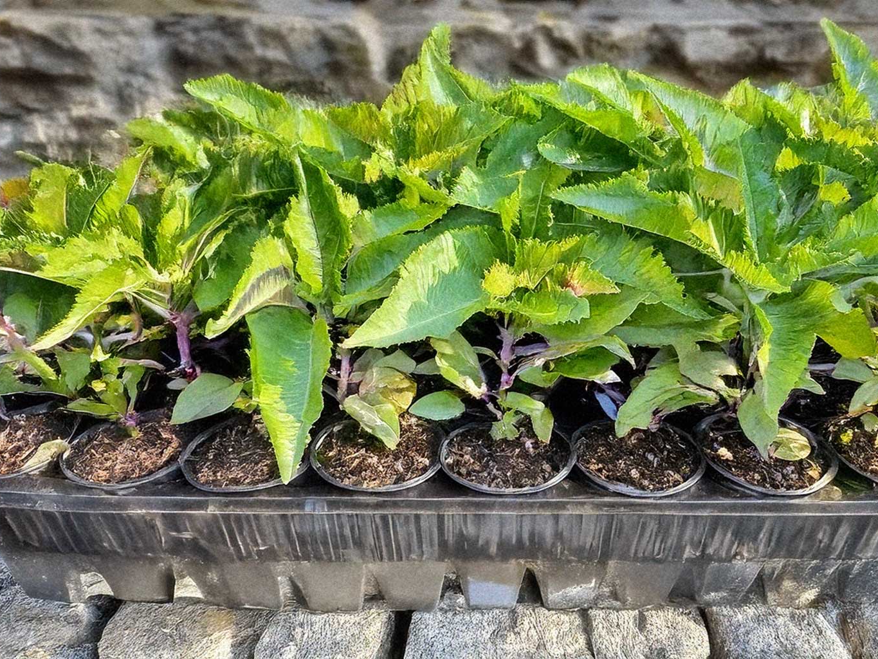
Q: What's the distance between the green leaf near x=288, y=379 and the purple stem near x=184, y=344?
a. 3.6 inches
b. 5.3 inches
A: b
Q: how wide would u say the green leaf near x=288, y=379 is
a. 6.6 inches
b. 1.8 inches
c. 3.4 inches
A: b
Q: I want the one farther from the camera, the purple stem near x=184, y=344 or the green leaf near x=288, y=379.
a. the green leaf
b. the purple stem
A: b
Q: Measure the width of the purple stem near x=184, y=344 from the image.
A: 0.3 inches
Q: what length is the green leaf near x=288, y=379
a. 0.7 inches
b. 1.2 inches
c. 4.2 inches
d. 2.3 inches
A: c
